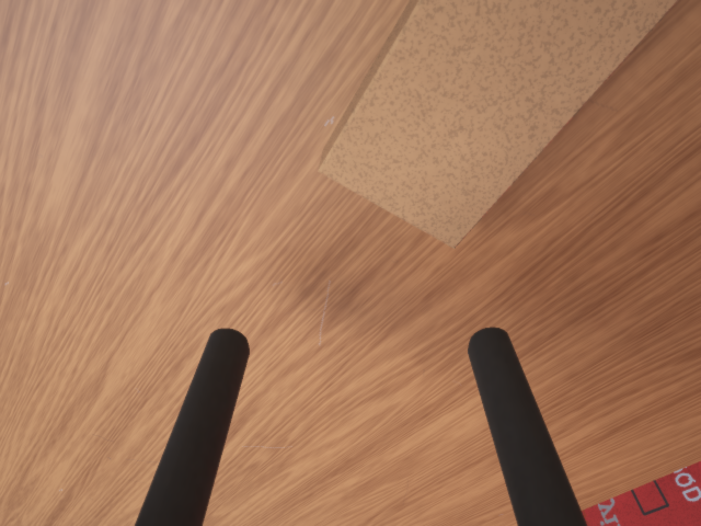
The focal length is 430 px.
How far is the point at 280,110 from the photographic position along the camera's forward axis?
5.23 inches

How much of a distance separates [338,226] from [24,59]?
0.109 metres

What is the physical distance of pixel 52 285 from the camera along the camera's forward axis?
0.178 m

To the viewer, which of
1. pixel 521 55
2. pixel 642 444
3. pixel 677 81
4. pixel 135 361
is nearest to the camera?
pixel 521 55

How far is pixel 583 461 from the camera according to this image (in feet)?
0.783

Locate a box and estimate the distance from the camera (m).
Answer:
(474, 101), 0.110 m

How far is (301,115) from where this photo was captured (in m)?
0.134

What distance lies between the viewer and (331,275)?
170 millimetres

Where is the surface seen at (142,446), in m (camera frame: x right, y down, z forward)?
(-0.120, 0.106, 0.246)

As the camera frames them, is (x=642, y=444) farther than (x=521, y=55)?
Yes

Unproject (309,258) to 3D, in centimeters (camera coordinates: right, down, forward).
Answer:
(-1.6, -0.2, 16.5)

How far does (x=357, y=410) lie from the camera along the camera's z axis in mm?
219

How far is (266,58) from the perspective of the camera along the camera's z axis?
12.5 cm

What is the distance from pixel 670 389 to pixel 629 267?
0.083m

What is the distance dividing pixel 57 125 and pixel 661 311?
0.769ft

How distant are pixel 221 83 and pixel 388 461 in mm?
215

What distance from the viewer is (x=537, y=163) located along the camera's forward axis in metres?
0.140

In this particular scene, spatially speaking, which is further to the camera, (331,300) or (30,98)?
(331,300)
